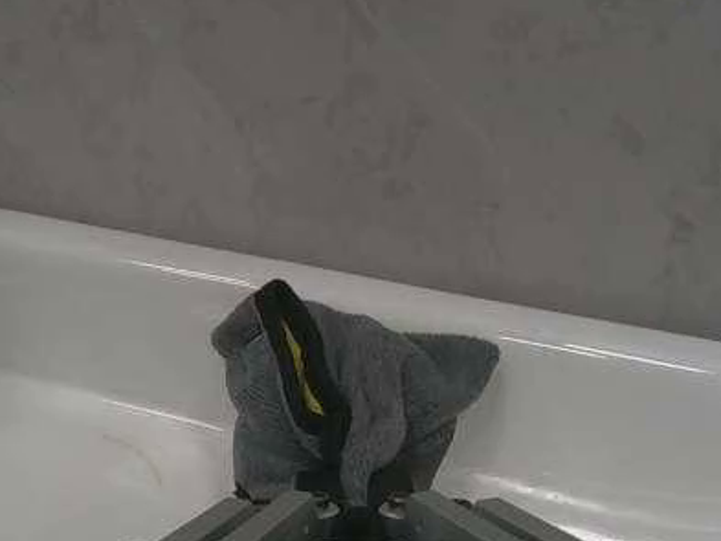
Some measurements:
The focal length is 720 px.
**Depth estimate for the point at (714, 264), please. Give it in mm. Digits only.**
268

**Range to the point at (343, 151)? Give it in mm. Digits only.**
270

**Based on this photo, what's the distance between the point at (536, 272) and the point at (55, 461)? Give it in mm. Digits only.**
201

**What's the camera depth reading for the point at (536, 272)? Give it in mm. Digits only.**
279

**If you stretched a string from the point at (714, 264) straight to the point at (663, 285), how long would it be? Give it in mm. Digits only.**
18

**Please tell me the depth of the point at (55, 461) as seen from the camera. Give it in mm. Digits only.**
269

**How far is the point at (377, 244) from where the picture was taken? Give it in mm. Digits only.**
284

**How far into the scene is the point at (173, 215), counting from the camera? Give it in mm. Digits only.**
292

